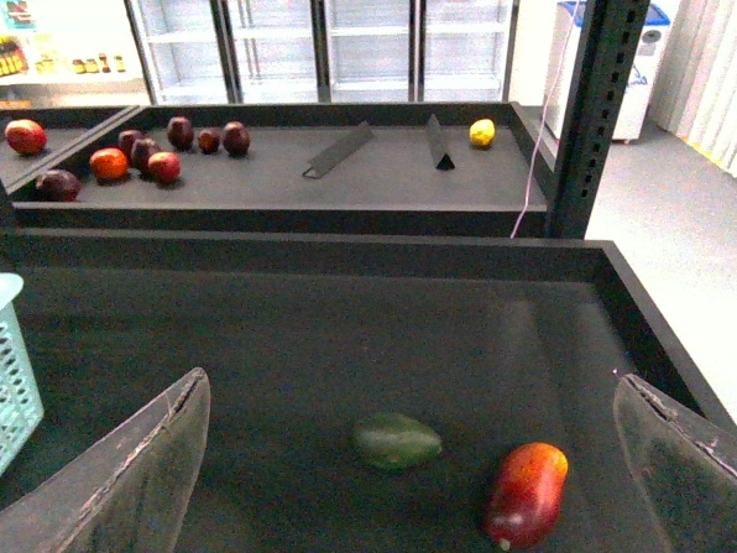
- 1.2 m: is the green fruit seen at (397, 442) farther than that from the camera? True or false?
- False
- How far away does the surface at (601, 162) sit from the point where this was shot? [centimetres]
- 75.3 cm
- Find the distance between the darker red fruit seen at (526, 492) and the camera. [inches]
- 18.0 in
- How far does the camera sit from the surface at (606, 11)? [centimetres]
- 63.6 cm
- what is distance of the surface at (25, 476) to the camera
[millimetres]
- 516 mm
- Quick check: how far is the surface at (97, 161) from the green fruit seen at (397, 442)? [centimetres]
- 109.2 cm
